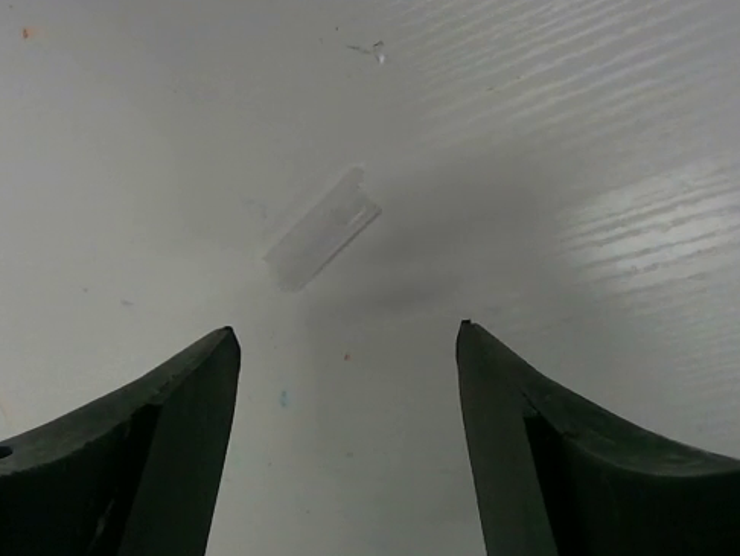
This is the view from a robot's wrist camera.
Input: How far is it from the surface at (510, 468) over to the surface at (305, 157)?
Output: Around 0.119 meters
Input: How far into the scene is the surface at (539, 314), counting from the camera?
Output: Around 0.193 meters
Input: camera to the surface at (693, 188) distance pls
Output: Around 0.171 meters
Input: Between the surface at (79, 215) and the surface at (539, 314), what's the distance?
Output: Around 0.157 meters
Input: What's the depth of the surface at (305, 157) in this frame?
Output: Around 0.184 meters
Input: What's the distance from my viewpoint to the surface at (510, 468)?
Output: Around 0.095 meters
